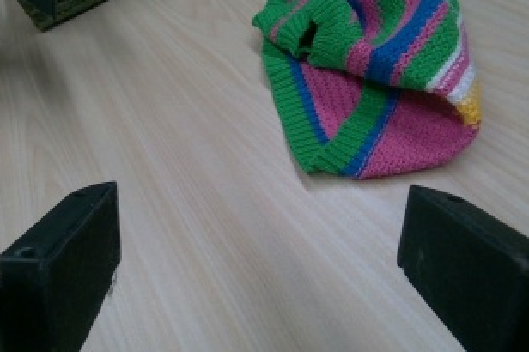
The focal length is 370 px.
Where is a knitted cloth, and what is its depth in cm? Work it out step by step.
Position in the image: (371, 71)
Edge pixels: (271, 88), (465, 42)
Apparent size = √((465 − 271)² + (88 − 42)²) = 199 px
True size ≈ 11.4 cm
Depth = focal length × true size ÷ apparent size = 370 × 11.4 ÷ 199 = 21.2 cm
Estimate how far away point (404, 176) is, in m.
0.204
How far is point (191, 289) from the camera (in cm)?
19.6
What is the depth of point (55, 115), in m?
0.306
